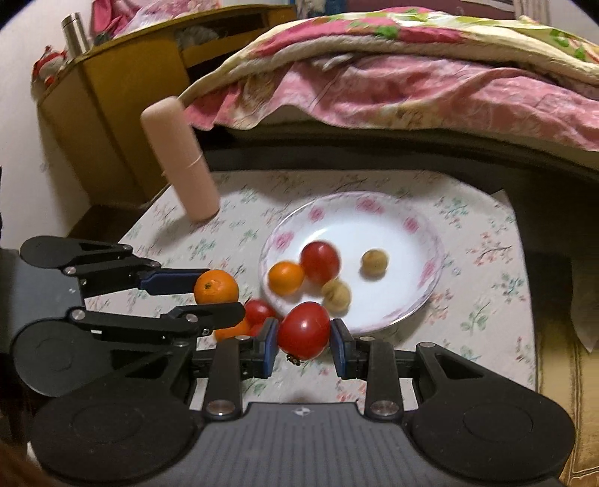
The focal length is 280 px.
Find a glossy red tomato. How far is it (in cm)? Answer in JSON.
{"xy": [304, 330], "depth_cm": 14.0}
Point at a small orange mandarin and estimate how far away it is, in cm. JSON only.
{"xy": [286, 278], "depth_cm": 25.3}
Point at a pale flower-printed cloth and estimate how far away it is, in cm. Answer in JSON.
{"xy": [487, 285], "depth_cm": 24.6}
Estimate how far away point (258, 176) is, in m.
0.452
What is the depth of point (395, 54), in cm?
28.9
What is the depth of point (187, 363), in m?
0.084
